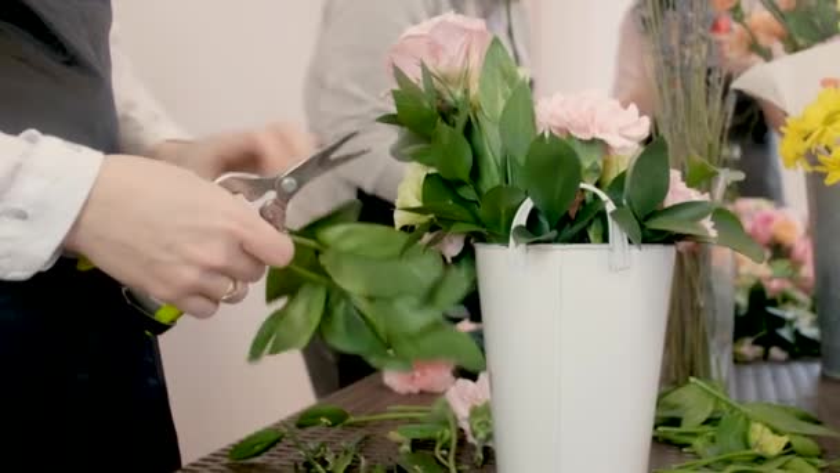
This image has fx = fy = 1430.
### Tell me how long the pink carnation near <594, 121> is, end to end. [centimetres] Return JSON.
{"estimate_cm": 7.6}

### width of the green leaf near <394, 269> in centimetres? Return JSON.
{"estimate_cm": 3.4}

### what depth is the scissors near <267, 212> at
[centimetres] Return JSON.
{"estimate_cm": 98.3}

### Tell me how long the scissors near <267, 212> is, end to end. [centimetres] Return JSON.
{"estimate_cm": 19.5}

